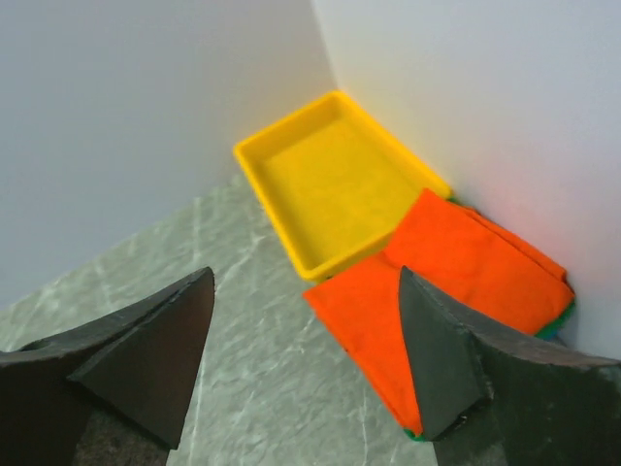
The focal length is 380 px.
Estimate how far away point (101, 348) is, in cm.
7.5
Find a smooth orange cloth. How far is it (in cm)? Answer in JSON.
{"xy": [471, 257], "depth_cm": 46.0}
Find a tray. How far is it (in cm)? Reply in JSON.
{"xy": [335, 182], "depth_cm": 69.9}
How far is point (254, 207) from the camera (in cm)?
72.6
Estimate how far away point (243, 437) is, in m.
0.482
